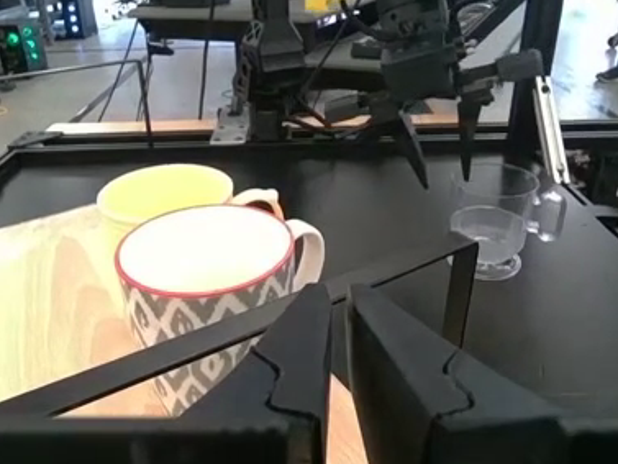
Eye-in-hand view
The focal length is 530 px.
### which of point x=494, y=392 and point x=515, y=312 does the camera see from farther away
point x=515, y=312

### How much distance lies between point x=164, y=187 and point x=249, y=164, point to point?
about 381 mm

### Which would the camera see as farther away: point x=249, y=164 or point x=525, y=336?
point x=249, y=164

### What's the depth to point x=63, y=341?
about 346 mm

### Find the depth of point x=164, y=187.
about 362 mm

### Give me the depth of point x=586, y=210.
about 599 mm

